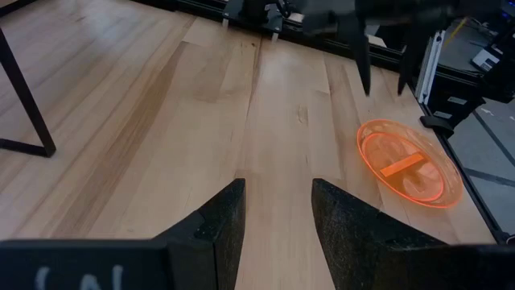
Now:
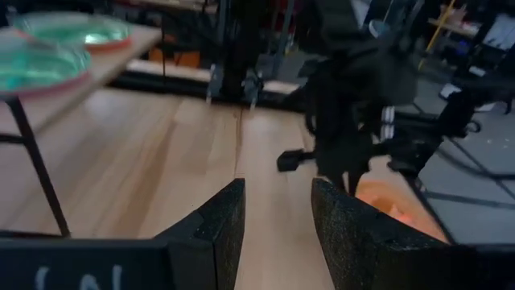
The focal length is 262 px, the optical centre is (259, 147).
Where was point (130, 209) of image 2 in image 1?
[127, 129]
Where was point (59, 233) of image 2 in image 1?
[41, 145]
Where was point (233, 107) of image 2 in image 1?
[253, 35]
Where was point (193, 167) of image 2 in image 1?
[202, 94]
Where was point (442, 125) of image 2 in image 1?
[485, 85]
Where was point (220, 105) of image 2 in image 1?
[237, 30]
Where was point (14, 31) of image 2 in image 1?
out of view
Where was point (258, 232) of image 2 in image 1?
[271, 172]
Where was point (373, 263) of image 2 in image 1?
on the gripper
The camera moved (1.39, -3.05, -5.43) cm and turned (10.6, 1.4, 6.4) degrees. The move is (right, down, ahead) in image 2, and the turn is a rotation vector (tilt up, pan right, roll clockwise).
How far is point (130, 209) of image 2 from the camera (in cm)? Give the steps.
Match in image 1: (127, 129)
Lens distortion: small
Corrected for the turn = (127, 129) rotated by (-10.6, -1.4, -6.4) degrees = (119, 193)
Parallax in y = 193 − 209 = -16 px
Pixels from centre = 193 − 147 = 46 px
Depth = (focal length × move down − pixels from centre × move ahead) ÷ parallax = (262 × (-3.05) − 46 × (-5.43)) ÷ (-16) = (-799.1 − (-249.78)) ÷ (-16) = -549.32 ÷ (-16) = 34.3 cm
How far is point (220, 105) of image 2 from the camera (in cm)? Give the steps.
Match in image 1: (237, 30)
Lens distortion: small
Corrected for the turn = (237, 30) rotated by (-10.6, -1.4, -6.4) degrees = (222, 87)
Parallax in y = 87 − 105 = -18 px
Pixels from centre = 87 − 147 = -60 px
Depth = (focal length × move down − pixels from centre × move ahead) ÷ parallax = (262 × (-3.05) − (-60) × (-5.43)) ÷ (-18) = (-799.1 − 325.8) ÷ (-18) = -1124.9 ÷ (-18) = 62.5 cm
